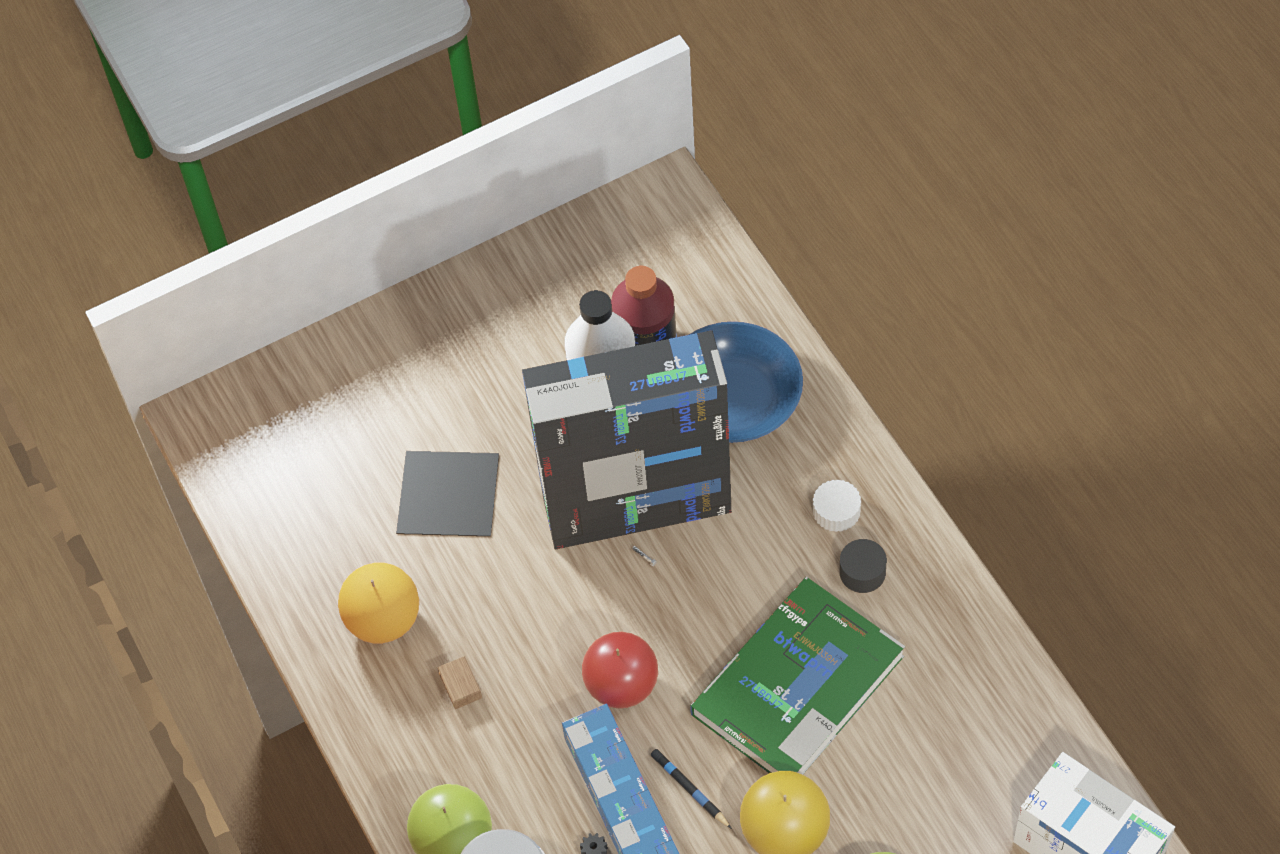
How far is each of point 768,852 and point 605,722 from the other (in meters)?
0.195

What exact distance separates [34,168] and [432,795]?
1.793 meters

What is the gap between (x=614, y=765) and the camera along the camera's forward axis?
7.566ft

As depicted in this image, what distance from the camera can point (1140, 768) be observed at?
10.478 feet

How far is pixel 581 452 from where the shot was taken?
7.611 ft

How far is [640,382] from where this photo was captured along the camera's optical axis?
89.60 inches

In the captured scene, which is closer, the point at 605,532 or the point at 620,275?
the point at 605,532

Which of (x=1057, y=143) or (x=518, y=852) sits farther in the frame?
(x=1057, y=143)

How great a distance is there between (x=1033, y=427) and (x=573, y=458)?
1.273 metres

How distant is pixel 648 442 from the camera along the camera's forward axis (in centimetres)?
233.0

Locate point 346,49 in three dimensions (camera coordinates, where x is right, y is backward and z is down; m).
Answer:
(-0.374, -3.254, -0.481)

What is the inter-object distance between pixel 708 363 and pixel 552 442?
157 mm

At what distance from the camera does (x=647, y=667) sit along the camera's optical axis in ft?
7.668

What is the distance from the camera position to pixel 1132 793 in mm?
2310

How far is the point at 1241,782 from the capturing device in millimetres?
3178

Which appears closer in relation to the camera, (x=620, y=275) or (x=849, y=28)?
(x=620, y=275)

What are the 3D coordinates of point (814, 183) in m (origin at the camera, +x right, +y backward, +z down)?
(0.251, -3.677, -0.351)
